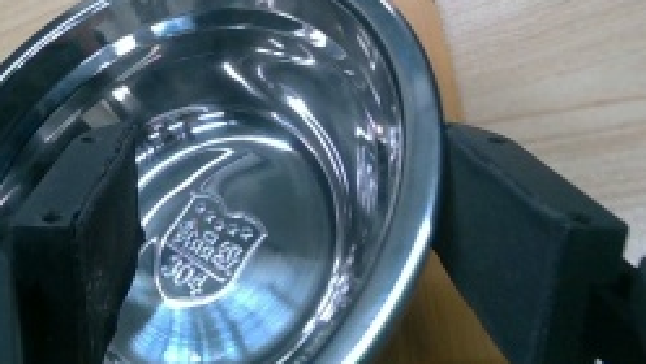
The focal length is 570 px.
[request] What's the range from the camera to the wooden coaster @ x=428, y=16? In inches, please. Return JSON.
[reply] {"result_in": 7.2}
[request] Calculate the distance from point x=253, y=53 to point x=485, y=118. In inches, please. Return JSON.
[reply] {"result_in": 2.6}
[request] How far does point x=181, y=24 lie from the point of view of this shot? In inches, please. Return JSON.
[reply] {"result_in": 6.4}
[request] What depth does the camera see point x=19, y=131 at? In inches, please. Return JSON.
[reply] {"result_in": 6.5}
